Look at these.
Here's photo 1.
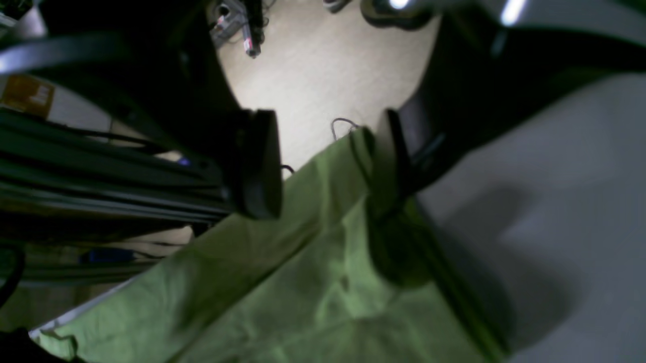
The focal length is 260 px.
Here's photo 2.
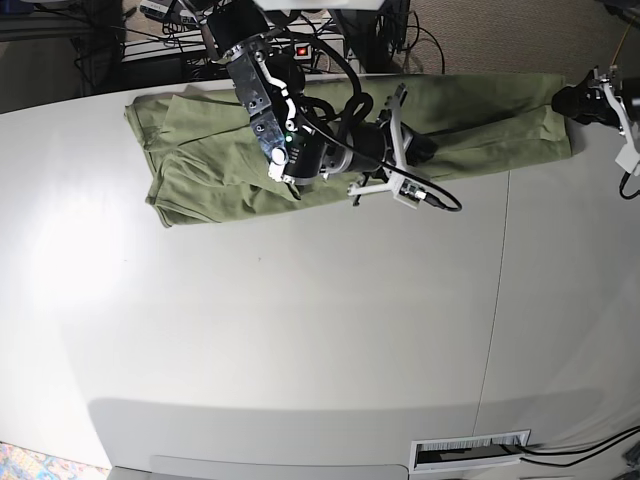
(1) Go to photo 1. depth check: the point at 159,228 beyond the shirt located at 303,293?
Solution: Yes.
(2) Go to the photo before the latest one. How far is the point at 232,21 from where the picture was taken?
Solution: 129.9 cm.
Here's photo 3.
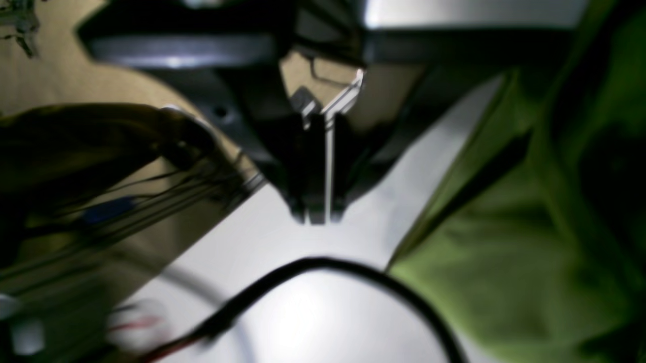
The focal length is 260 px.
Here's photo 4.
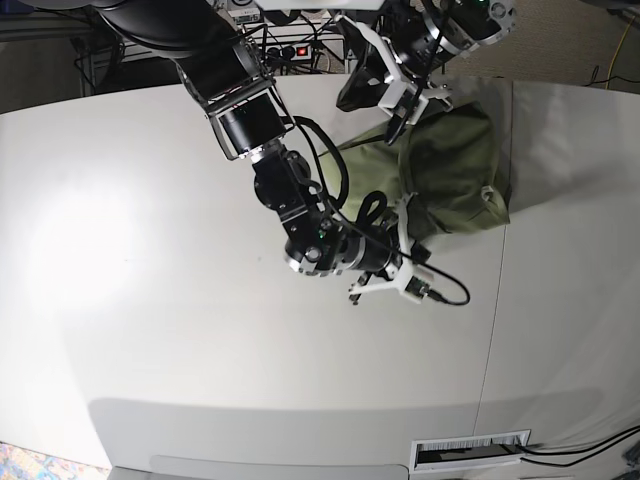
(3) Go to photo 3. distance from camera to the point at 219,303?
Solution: 30.0 cm.
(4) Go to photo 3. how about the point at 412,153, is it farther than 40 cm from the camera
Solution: No.
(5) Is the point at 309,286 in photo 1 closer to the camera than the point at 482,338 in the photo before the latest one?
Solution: Yes.
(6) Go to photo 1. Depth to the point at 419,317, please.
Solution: 11.1 cm.
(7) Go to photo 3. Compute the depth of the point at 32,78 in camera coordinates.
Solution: 145.6 cm.
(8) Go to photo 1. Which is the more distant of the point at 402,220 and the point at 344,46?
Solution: The point at 344,46.
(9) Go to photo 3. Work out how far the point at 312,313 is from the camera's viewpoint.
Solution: 26.0 cm.
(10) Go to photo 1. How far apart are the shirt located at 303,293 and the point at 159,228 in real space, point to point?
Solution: 112.8 cm.
